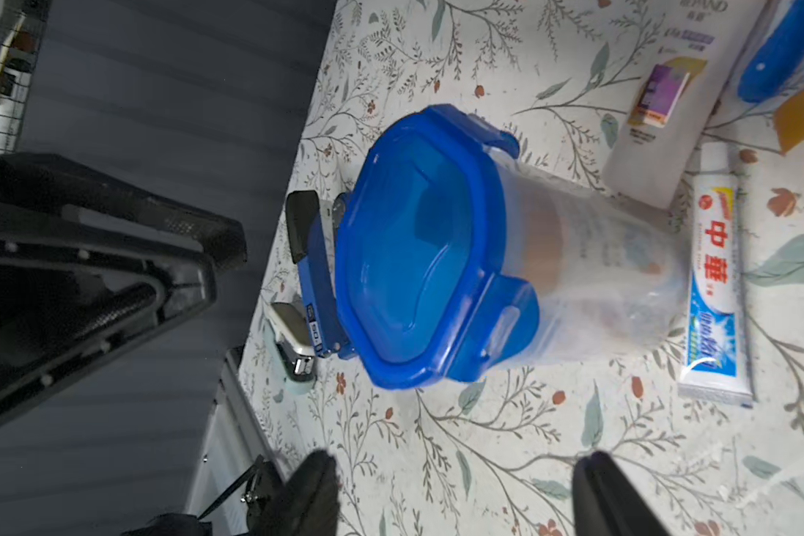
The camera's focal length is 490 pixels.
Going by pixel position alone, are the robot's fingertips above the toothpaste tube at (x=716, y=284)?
No.
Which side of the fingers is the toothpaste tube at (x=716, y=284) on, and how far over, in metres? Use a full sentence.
Laterally, the toothpaste tube at (x=716, y=284) lies away from the gripper tips by 0.110 metres right.
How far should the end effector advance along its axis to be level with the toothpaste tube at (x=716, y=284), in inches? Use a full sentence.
Looking down the gripper's axis, the fingertips are behind the toothpaste tube at (x=716, y=284) by 4.6 inches.
